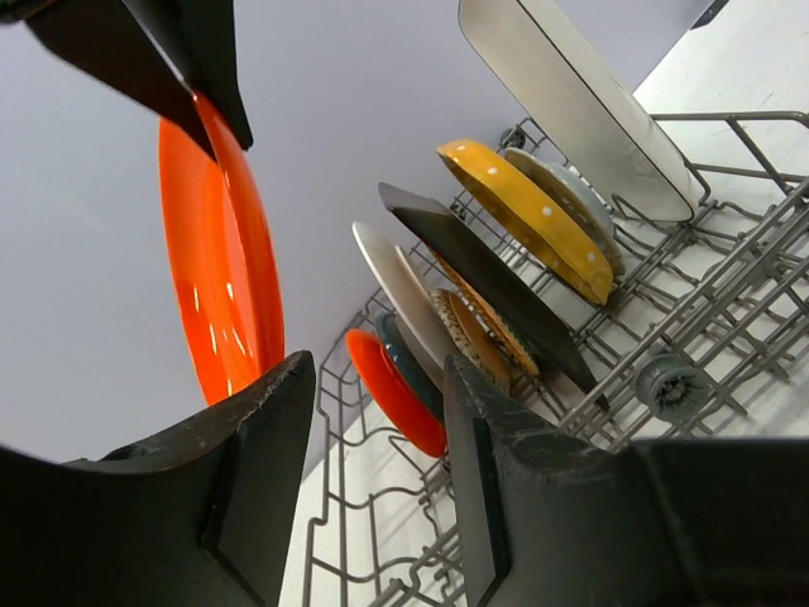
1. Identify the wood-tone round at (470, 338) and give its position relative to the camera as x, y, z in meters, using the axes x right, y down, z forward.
(0.061, 0.024, 0.400)
